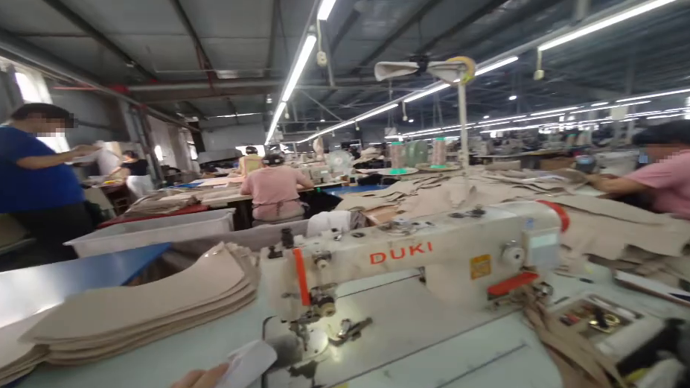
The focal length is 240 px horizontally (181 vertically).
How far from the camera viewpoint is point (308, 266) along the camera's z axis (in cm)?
34.5

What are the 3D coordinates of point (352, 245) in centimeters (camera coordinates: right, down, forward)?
(1.2, 10.0, 36.6)

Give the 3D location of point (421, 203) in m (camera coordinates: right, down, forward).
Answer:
(0.366, 0.055, 1.127)

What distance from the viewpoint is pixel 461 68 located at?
0.649 metres

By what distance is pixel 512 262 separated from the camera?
0.439m

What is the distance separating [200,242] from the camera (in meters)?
1.194

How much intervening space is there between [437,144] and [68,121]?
2.454 meters

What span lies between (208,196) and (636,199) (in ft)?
9.382

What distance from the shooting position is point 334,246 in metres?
0.367

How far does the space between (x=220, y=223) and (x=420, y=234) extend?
1.333m

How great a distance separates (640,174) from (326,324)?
1.746m

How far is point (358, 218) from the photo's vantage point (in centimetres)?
128.6

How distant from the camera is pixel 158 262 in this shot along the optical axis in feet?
3.484

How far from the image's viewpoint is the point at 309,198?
227.2 cm

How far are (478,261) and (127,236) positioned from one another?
1517mm

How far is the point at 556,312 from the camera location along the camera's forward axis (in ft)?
1.392

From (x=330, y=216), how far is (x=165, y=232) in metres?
0.802

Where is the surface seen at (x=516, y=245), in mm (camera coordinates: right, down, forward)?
(307, 120, 426)
